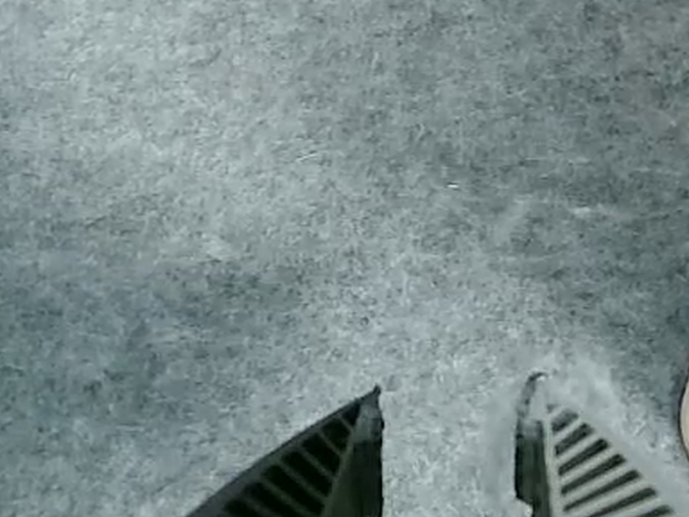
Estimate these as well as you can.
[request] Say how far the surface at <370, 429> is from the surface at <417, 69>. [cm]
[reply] 13.3 centimetres
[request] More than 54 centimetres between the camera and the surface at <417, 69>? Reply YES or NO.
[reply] NO
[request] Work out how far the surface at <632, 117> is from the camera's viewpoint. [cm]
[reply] 22.1 centimetres
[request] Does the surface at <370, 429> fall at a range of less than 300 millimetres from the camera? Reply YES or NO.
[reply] YES
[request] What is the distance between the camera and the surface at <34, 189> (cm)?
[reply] 23.3 centimetres
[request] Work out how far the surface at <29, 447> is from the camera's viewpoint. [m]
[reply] 0.210 metres
